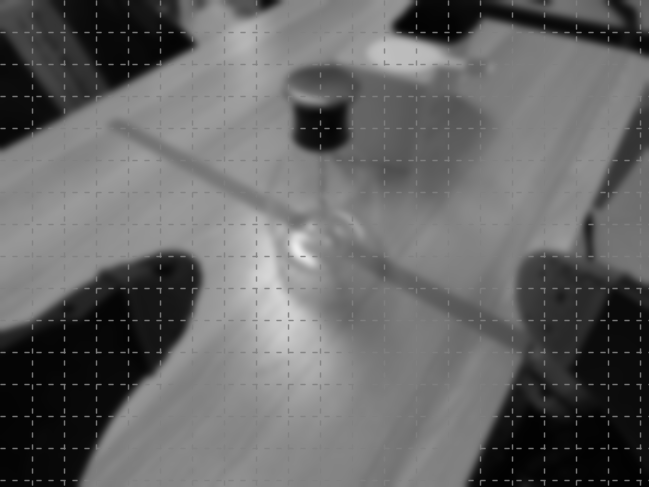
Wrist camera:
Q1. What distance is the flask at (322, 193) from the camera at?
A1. 29.3 cm from the camera.

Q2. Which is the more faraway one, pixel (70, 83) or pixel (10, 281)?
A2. Pixel (70, 83) is the farther one.

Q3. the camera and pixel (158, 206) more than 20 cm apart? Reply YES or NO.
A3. YES

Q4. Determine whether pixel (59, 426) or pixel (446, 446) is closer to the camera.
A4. Pixel (59, 426) is nearer the lens.

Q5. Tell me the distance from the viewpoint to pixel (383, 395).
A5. I'd say 28.2 cm.

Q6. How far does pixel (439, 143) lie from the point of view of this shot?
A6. 45.4 cm from the camera.

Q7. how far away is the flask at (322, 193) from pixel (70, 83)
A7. approx 49.3 cm

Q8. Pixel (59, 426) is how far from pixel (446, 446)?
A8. I'd say 24.9 cm.

